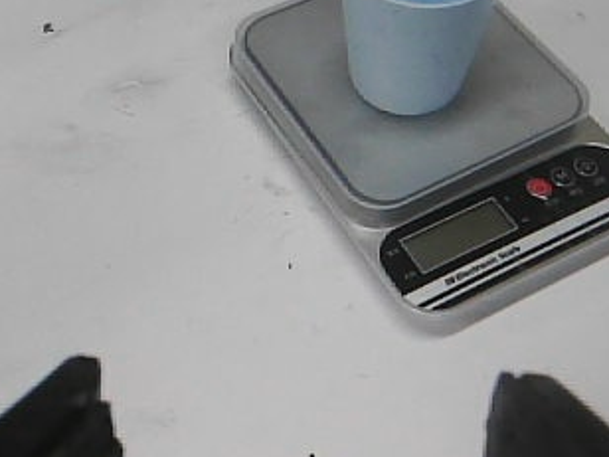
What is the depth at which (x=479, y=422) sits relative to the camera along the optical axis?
421mm

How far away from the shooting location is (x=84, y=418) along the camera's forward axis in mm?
107

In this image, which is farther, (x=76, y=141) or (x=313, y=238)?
(x=76, y=141)

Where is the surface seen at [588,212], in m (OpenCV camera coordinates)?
(0.136, -0.008, 0.463)

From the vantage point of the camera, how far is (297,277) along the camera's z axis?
46.5cm

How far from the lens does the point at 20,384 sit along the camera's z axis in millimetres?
432

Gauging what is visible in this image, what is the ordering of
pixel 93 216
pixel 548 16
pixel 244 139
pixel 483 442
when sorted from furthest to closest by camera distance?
pixel 548 16
pixel 244 139
pixel 93 216
pixel 483 442

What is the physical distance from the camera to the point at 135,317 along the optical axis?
0.451 metres

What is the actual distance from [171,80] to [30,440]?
0.460 m

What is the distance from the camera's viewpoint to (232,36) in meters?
0.562

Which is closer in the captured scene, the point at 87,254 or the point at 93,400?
the point at 93,400

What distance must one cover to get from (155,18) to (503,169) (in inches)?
9.02

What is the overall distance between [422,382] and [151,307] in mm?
130

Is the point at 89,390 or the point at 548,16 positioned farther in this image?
the point at 548,16

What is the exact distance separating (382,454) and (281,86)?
0.188m

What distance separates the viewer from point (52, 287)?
1.511 ft

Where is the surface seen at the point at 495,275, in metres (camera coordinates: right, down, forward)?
(0.087, 0.022, 0.443)

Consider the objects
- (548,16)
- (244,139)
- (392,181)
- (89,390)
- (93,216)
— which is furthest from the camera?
(548,16)

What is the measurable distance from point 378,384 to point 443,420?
0.032m

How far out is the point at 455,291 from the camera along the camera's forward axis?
437mm

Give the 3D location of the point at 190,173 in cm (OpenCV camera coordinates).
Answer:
(-5.9, -2.9, 50.2)

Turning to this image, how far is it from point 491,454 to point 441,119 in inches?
14.43

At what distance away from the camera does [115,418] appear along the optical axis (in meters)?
0.420
